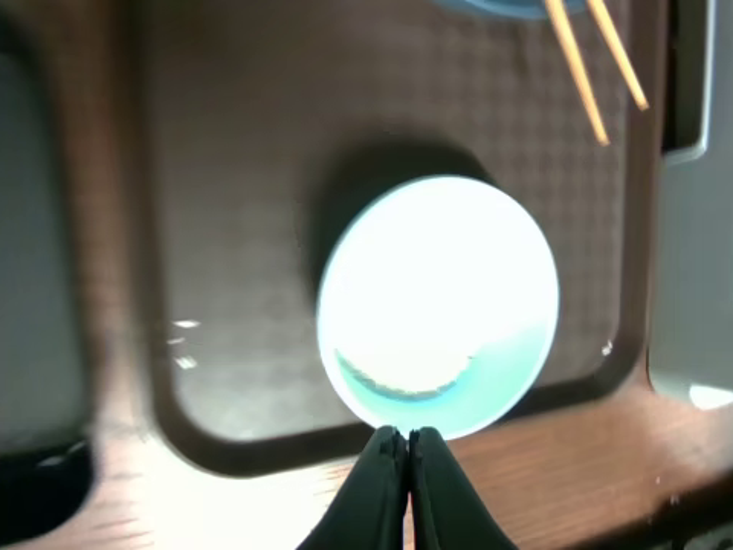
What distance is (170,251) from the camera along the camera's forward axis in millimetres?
223

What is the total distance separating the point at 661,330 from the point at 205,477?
0.967 ft

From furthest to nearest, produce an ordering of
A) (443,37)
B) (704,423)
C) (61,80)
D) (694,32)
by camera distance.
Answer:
(704,423) > (694,32) > (443,37) > (61,80)

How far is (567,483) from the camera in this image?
324 millimetres

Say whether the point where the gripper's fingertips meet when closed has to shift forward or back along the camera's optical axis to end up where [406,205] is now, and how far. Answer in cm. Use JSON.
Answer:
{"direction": "forward", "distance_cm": 11.7}

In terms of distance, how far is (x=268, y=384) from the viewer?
24.5 centimetres

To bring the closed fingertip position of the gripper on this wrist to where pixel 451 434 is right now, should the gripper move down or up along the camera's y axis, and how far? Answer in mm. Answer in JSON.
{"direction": "down", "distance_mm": 41}

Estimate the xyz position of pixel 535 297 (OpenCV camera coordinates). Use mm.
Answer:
(85, 11, 245)

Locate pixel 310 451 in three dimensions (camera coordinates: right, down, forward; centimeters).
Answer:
(-2.8, 8.9, 25.2)

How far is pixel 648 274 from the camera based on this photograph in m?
0.31

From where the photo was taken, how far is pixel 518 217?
0.751 feet

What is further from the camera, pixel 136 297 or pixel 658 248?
pixel 658 248

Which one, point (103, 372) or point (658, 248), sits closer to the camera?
point (103, 372)

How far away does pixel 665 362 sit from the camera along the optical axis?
323 mm

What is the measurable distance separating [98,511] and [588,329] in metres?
0.28

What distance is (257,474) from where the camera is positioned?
238 mm

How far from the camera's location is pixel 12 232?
0.667 ft

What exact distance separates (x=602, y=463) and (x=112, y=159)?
345 mm

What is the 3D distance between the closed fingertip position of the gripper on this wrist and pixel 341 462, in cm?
17.1

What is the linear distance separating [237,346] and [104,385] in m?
0.06

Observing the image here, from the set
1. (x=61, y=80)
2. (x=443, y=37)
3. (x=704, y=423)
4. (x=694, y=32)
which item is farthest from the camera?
(x=704, y=423)

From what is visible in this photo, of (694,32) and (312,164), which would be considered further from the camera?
(694,32)

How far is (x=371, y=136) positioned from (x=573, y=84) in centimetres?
13.4

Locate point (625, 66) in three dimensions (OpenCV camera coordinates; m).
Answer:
(0.119, -0.096, 0.219)

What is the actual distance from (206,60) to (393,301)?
0.14 m

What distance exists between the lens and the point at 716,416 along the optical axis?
14.62 inches

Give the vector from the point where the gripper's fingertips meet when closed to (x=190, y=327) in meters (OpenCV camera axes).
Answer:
(-0.085, -0.010, 0.134)
